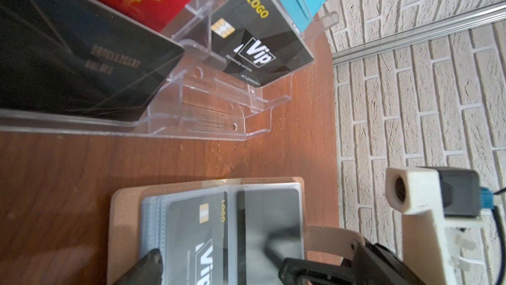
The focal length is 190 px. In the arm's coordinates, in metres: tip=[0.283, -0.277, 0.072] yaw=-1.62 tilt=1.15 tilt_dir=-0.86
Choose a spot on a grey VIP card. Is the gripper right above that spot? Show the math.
Grey VIP card: at (195, 267)
Spot straight below the gripper: (192, 244)
Gap right in the picture ≈ 0.004 m
Gap up in the picture ≈ -0.014 m
Picture right, in the arm's axes = (cos(yaw), sin(yaw)) = (cos(-1.62), sin(-1.62)) = (-0.049, -0.999)
Picture up, in the arm's axes = (-sin(yaw), cos(yaw)) = (0.999, -0.049)
Move = gap right × picture right + gap up × picture up = 0.004 × (-0.049, -0.999) + (-0.014) × (0.999, -0.049) = (-0.014, -0.003) m
Target = tip + move = (0.283, -0.277) + (-0.014, -0.003) = (0.269, -0.280) m
Length of the move = √((-0.014)² + (-0.003)²) = 0.014 m
Lined up (within 0.02 m)? 0.014 < 0.02, so yes
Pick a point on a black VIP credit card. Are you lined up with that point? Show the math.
Black VIP credit card: at (259, 44)
Spot straight below the gripper: (192, 244)
Gap right in the picture ≈ 0.002 m
Gap up in the picture ≈ 0.111 m
Picture right, in the arm's axes = (cos(yaw), sin(yaw)) = (cos(-1.62), sin(-1.62)) = (-0.049, -0.999)
Picture up, in the arm's axes = (-sin(yaw), cos(yaw)) = (0.999, -0.049)
Move = gap right × picture right + gap up × picture up = 0.002 × (-0.049, -0.999) + 0.111 × (0.999, -0.049) = (0.111, -0.007) m
Target = tip + move = (0.283, -0.277) + (0.111, -0.007) = (0.394, -0.284) m
Length of the move = √(0.111² + (-0.007)²) = 0.111 m
Lined up (within 0.02 m)? 0.111 ≥ 0.02, so no
